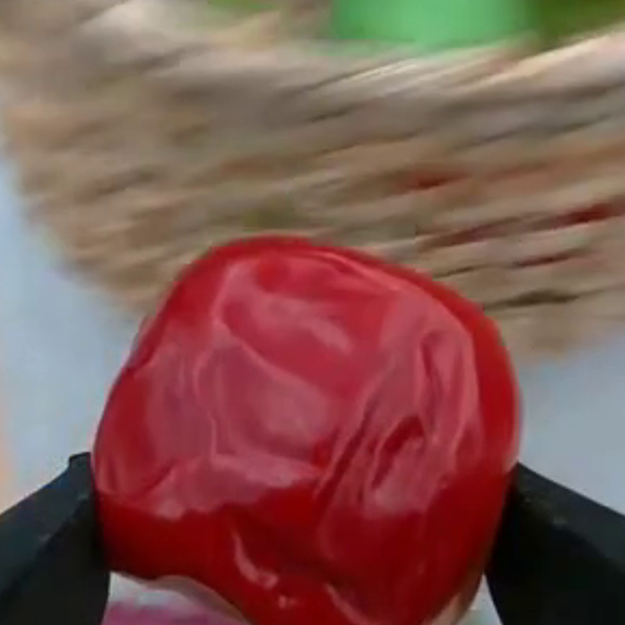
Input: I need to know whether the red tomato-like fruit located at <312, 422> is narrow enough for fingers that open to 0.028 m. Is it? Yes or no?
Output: No.
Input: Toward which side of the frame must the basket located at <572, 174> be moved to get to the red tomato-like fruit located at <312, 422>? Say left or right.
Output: Left.
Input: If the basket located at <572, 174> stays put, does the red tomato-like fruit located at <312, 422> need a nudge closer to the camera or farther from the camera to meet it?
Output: Farther.
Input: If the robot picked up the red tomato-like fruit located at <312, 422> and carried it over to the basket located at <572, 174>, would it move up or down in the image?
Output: Up.
